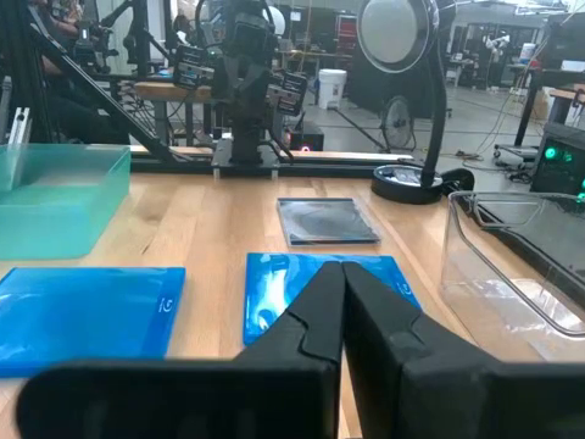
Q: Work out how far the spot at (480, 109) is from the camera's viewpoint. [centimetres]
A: 484.5 centimetres.
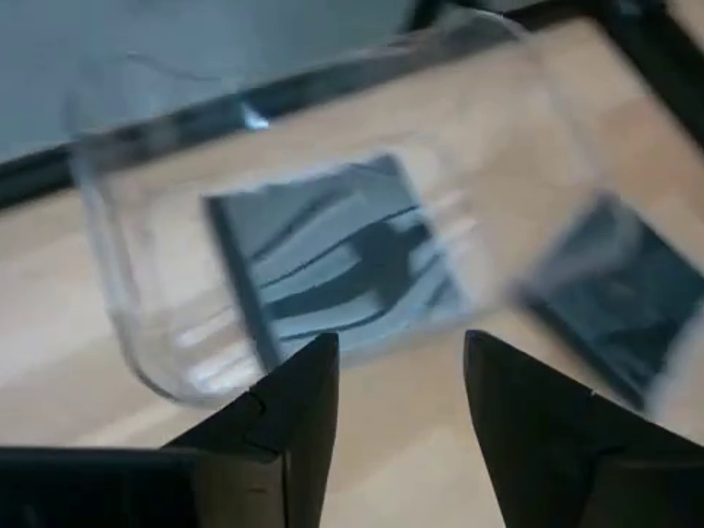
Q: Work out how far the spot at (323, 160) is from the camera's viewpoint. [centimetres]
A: 35.1 centimetres.
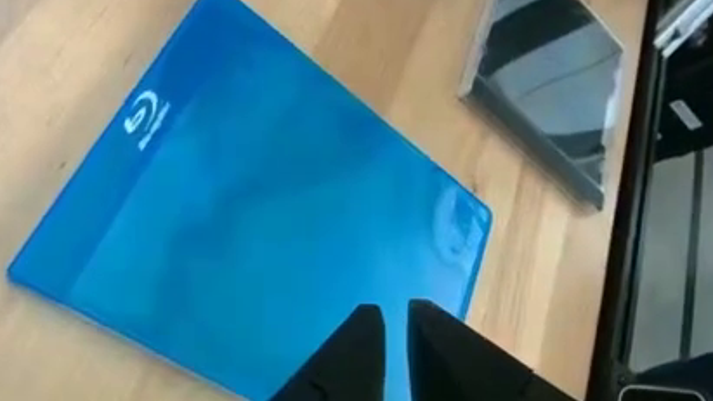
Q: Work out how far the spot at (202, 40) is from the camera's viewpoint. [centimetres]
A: 21.8 centimetres.
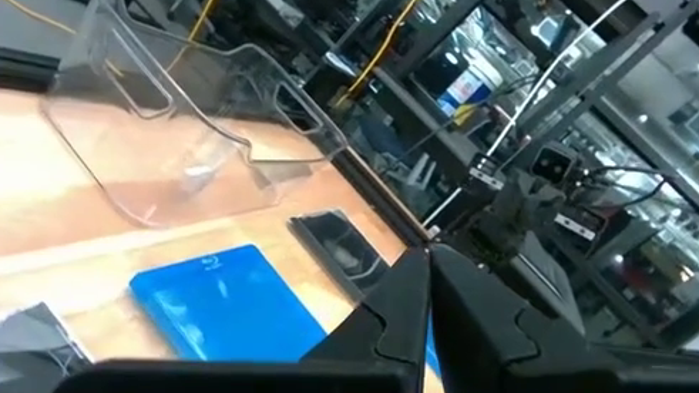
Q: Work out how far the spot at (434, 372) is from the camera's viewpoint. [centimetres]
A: 52.7 centimetres.
